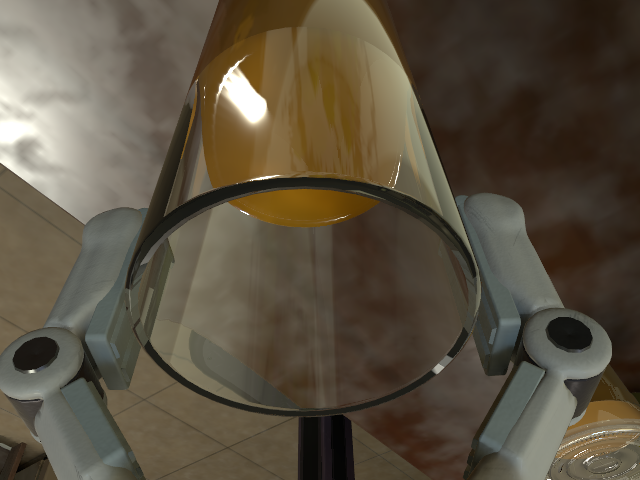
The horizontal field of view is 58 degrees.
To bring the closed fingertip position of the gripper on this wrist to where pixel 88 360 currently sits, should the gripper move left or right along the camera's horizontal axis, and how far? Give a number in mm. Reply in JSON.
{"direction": "left", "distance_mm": 35}

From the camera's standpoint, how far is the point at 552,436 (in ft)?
0.267

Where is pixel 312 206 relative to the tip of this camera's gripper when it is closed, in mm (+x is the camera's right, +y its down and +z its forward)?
(1, -10, 42)

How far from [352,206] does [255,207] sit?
0.027 meters

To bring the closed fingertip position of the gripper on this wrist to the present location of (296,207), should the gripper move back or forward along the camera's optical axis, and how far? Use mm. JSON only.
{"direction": "forward", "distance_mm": 42}

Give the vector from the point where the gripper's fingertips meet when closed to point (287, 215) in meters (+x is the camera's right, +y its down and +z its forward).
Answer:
(-0.006, -0.007, 0.044)

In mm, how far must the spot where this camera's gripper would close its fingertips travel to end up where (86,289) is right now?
43

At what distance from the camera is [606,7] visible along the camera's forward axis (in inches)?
12.05

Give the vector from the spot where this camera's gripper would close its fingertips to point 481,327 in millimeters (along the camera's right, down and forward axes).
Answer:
(32, 15, -17)

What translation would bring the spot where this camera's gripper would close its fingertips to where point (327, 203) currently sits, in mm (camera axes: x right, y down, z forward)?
(5, -10, 42)

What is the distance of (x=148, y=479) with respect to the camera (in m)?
2.269

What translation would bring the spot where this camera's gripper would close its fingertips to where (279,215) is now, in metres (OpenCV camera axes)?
(-0.008, -0.007, 0.044)

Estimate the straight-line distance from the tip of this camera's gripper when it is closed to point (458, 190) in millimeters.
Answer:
281

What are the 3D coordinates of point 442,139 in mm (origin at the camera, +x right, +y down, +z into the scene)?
(75, -62, 357)

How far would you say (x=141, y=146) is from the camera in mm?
356

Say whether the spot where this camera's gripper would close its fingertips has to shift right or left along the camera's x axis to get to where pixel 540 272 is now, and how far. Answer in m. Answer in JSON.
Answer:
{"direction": "right", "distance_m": 0.041}

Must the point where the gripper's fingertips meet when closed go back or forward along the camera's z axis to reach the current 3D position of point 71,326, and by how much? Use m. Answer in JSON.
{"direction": "back", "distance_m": 0.025}

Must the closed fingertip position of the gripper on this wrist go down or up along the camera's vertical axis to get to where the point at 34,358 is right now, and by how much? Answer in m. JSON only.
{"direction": "down", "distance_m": 0.018}
